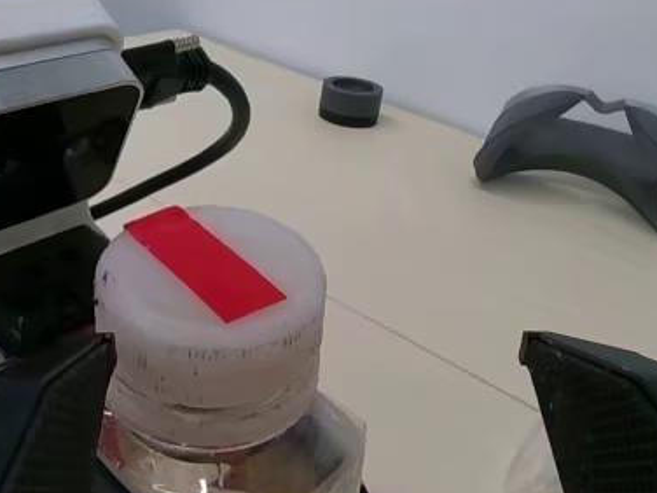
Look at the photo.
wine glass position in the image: not in the image
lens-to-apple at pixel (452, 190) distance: no apple visible
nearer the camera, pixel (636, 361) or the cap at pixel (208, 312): pixel (636, 361)
